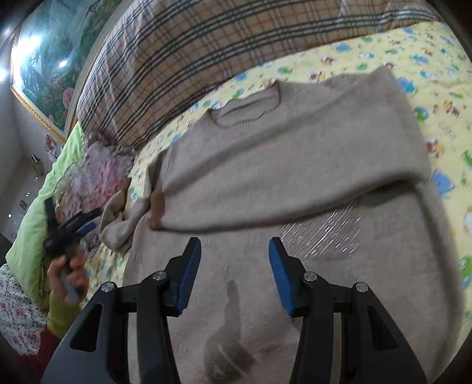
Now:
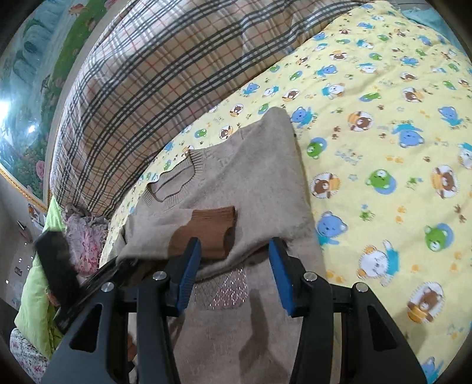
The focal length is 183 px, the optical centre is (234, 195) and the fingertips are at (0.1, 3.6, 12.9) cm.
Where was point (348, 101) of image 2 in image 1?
[442, 90]
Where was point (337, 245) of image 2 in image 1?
[449, 200]
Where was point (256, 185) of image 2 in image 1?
[368, 128]
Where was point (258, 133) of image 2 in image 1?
[370, 81]
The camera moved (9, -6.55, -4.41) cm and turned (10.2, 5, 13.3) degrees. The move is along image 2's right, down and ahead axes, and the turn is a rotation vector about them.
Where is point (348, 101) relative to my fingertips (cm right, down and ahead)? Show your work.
Same point in image 1: (442, 90)
Lens distortion: too large to triangulate
Depth ≈ 17.4 cm
Right of the camera ≈ 14.3 cm
Down from the camera ≈ -11.7 cm
Offset = (right, down, depth) - fingertips = (14.3, -11.7, 17.4) - (0.1, 3.6, 12.9) = (14.2, -15.3, 4.5) cm
Would the fingertips close on that exact spot? no
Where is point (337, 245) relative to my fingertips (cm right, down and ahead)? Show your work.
Same point in image 1: (449, 200)
Lens distortion: too large to triangulate
Depth ≈ 13.0 cm
Right of the camera ≈ 8.6 cm
Down from the camera ≈ 4.2 cm
Offset = (right, down, depth) - fingertips = (8.6, 4.2, 13.0) - (0.1, 3.6, 12.9) = (8.5, 0.6, 0.1) cm
Would the fingertips close on that exact spot? no
